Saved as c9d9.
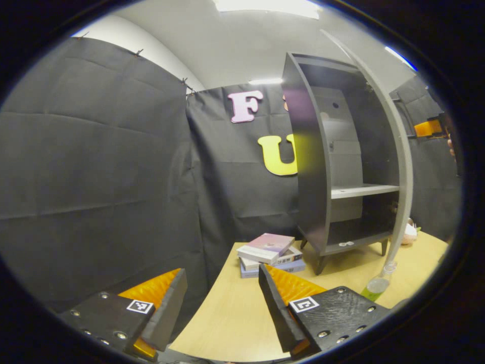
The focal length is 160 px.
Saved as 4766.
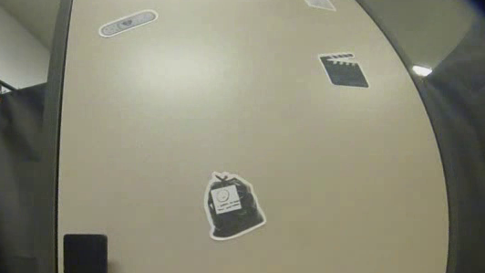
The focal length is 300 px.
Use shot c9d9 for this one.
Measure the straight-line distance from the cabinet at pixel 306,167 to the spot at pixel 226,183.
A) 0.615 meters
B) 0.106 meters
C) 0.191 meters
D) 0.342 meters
A) 0.615 meters

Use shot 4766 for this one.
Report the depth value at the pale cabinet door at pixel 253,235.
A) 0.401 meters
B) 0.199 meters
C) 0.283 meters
B) 0.199 meters

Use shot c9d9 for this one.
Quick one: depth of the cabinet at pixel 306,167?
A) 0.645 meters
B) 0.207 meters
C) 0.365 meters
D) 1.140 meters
A) 0.645 meters

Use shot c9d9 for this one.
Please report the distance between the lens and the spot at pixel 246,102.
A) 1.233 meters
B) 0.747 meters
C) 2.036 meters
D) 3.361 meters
A) 1.233 meters

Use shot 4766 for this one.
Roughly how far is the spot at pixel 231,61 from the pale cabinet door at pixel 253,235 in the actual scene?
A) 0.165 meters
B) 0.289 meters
A) 0.165 meters

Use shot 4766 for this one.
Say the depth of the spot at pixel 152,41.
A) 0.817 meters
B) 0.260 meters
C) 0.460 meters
B) 0.260 meters

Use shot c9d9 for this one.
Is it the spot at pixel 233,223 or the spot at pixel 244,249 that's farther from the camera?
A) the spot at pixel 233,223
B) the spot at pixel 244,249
A) the spot at pixel 233,223

